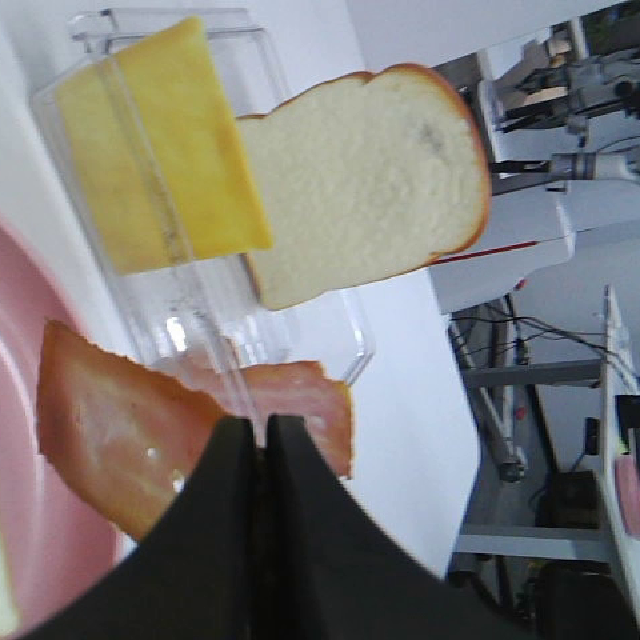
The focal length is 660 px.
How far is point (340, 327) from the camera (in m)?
0.385
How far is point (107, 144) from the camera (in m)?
0.251
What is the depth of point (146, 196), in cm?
25.0
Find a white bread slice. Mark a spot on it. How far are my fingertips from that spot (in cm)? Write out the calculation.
Where the fingertips would meet: pixel (254, 463), depth ≈ 12.1 cm
White bread slice: pixel (368, 163), depth ≈ 32.0 cm
Ahead = object depth - fingertip depth = 32.0 - 12.1 = 19.9 cm
Right of the fingertips ≈ 5.5 cm
Down from the fingertips ≈ -9.4 cm
Straight-line distance = √(ahead² + right² + down²) = √(19.9² + 5.5² + (-9.4)²) = 22.7 cm
